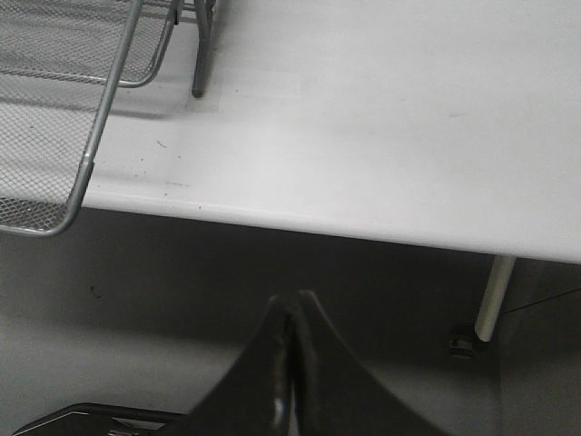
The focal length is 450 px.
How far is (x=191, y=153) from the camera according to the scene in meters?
0.402

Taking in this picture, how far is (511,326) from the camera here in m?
0.966

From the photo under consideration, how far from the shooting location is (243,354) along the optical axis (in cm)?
8.3

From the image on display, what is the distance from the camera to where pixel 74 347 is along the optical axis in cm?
103.0

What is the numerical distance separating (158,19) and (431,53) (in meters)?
0.271

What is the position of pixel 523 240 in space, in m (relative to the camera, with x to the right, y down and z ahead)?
(0.199, 0.028, 0.380)

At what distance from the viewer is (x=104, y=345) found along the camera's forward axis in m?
1.033

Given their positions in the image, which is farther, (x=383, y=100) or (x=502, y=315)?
(x=502, y=315)

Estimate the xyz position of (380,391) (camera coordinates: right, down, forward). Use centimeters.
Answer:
(1.4, 2.8, 7.0)

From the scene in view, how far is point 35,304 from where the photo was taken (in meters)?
1.064

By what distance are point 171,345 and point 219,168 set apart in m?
0.756

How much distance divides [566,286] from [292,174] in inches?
24.75

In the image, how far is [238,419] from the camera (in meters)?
0.063

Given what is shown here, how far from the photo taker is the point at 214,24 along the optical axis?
45.6 cm

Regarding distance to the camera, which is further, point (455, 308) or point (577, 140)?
point (455, 308)

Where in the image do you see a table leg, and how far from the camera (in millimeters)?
(495, 295), 831 millimeters

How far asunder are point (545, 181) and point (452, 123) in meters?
0.095

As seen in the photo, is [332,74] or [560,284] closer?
[332,74]
